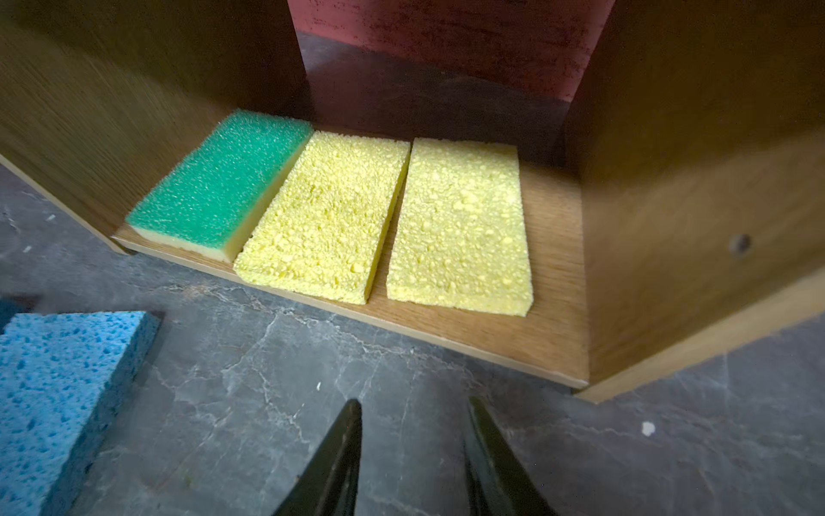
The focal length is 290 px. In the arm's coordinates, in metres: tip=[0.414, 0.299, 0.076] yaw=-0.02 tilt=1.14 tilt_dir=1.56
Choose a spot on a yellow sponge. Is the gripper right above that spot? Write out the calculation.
Yellow sponge: pixel (459, 262)
Going straight down, the gripper lands at: (407, 444)
Error right in the image ~ 0.031 m
Error up in the image ~ 0.075 m
Image right, in the arm's axes = (cos(yaw), sin(yaw)) = (cos(-0.02), sin(-0.02)) = (1.000, -0.020)
Image up, in the arm's axes = (-sin(yaw), cos(yaw)) = (0.020, 1.000)
Move = error right * image right + error up * image up = 0.031 * (1.000, -0.020) + 0.075 * (0.020, 1.000) = (0.033, 0.074) m
New position = tip + move = (0.414, 0.299) + (0.033, 0.074) = (0.447, 0.373) m
Distance to move = sqrt(0.033**2 + 0.074**2) = 0.081 m
Lined up (within 0.02 m)? 0.081 >= 0.02, so no
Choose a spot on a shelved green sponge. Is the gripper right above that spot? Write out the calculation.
Shelved green sponge: pixel (202, 210)
Going straight down, the gripper lands at: (407, 444)
Error right in the image ~ -0.122 m
Error up in the image ~ 0.111 m
Image right, in the arm's axes = (cos(yaw), sin(yaw)) = (cos(-0.02), sin(-0.02)) = (1.000, -0.020)
Image up, in the arm's axes = (-sin(yaw), cos(yaw)) = (0.020, 1.000)
Move = error right * image right + error up * image up = -0.122 * (1.000, -0.020) + 0.111 * (0.020, 1.000) = (-0.120, 0.113) m
New position = tip + move = (0.414, 0.299) + (-0.120, 0.113) = (0.294, 0.412) m
Distance to move = sqrt((-0.120)**2 + 0.113**2) = 0.165 m
Lined up (within 0.02 m)? 0.165 >= 0.02, so no
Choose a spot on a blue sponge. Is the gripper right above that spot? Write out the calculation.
Blue sponge: pixel (70, 357)
Going straight down, the gripper lands at: (407, 444)
Error right in the image ~ -0.180 m
Error up in the image ~ 0.037 m
Image right, in the arm's axes = (cos(yaw), sin(yaw)) = (cos(-0.02), sin(-0.02)) = (1.000, -0.020)
Image up, in the arm's axes = (-sin(yaw), cos(yaw)) = (0.020, 1.000)
Move = error right * image right + error up * image up = -0.180 * (1.000, -0.020) + 0.037 * (0.020, 1.000) = (-0.179, 0.041) m
New position = tip + move = (0.414, 0.299) + (-0.179, 0.041) = (0.235, 0.340) m
Distance to move = sqrt((-0.179)**2 + 0.041**2) = 0.184 m
Lined up (within 0.02 m)? 0.184 >= 0.02, so no
